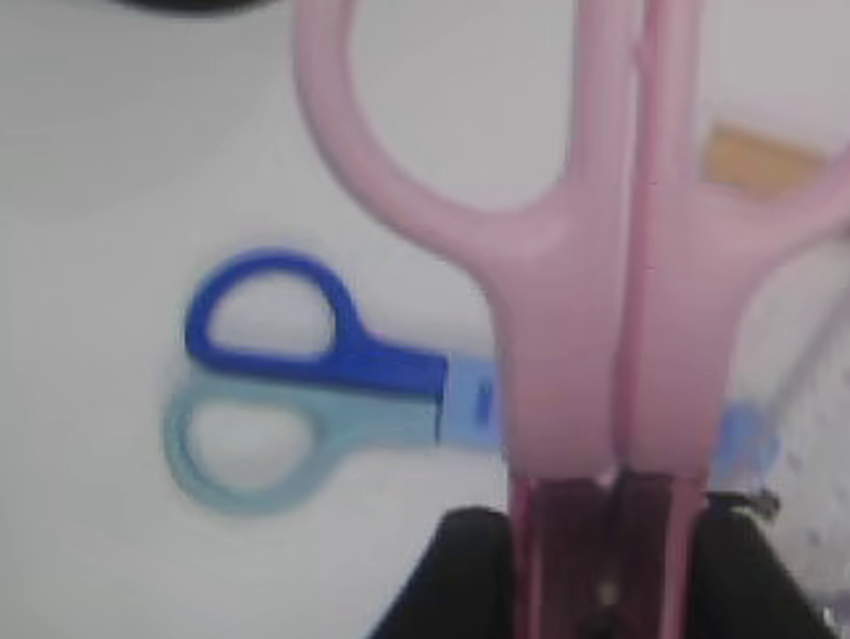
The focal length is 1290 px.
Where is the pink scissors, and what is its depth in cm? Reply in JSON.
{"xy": [634, 262], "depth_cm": 10.8}
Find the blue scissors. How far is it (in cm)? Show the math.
Pixel: (370, 389)
Endpoints: (285, 250), (344, 458)
Size in the image = sqrt((344 - 285)^2 + (458 - 250)^2) = 216 px
Physical size ≈ 4.5 cm
Depth = focal length * physical size / size in the image = 1290 * 4.5 / 216 = 26.9 cm
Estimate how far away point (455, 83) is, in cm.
28.3
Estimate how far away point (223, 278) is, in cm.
26.5
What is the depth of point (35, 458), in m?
0.258
